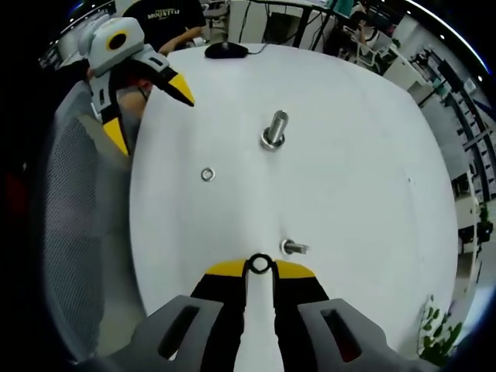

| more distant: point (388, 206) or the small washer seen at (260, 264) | Point (388, 206). |
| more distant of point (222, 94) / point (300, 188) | Point (222, 94). |
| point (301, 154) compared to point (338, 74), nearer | Point (301, 154). |
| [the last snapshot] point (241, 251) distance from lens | 20.0 centimetres. |
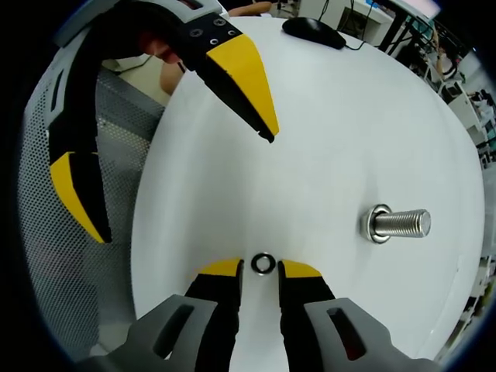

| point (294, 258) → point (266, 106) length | 11.2 centimetres. |
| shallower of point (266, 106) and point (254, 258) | Point (266, 106). |
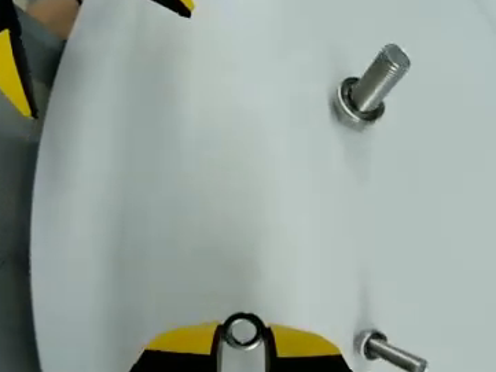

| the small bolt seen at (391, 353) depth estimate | 12.6 centimetres. |
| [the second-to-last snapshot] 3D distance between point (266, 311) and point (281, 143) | 14.9 centimetres. |
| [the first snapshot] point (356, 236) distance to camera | 22.2 centimetres. |
